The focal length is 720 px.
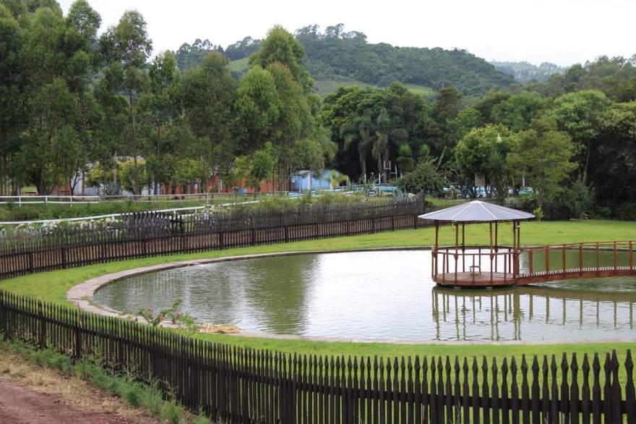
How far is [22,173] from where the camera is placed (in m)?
50.4

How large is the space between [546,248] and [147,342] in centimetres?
1508

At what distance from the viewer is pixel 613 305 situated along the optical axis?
18938mm

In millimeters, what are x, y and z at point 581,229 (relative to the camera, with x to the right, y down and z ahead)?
(15698, 1012, 42812)

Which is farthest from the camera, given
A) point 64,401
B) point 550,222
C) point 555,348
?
point 550,222

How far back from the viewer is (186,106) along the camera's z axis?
201ft

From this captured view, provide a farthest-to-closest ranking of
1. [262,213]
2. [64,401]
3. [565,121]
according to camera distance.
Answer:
[565,121]
[262,213]
[64,401]

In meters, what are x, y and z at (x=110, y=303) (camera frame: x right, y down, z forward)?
(-5.88, 2.59, 20.34)

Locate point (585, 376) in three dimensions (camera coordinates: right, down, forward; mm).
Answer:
(2689, 1656, 7234)

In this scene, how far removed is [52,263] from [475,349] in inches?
744

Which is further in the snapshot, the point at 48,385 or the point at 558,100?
the point at 558,100

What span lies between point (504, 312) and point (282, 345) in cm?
725

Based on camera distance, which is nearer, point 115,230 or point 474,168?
point 115,230

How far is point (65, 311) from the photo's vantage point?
13492 mm

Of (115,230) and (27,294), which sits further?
(115,230)

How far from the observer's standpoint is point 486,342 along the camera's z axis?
13984mm

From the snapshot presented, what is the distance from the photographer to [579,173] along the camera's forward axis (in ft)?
186

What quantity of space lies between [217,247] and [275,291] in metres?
12.6

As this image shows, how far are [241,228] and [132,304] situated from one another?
15268 mm

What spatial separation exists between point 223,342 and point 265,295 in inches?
289

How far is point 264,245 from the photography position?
35656mm

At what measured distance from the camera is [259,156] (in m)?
62.8

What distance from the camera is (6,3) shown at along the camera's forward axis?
58.2 metres
